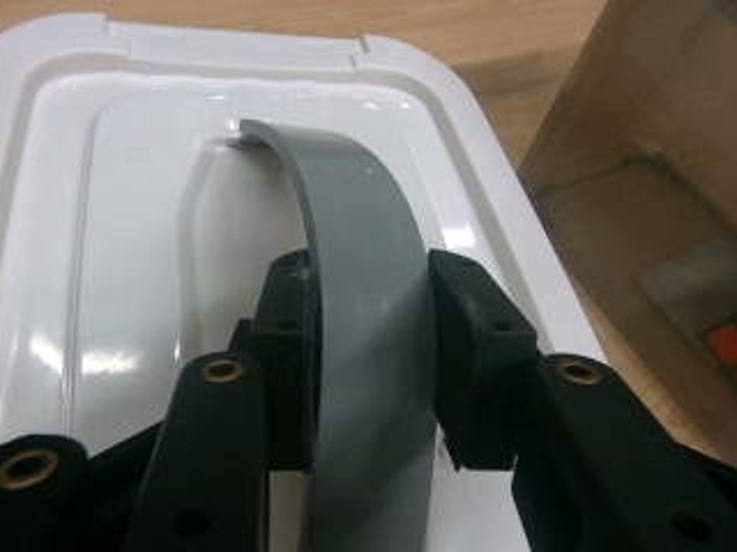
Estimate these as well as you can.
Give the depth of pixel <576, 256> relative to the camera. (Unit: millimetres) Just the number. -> 243
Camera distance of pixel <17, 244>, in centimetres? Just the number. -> 12.0
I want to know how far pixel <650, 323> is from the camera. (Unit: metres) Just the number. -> 0.221
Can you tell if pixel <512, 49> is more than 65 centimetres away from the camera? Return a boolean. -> False
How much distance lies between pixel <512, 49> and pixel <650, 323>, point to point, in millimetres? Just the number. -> 213
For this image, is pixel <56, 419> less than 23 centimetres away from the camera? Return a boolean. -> True
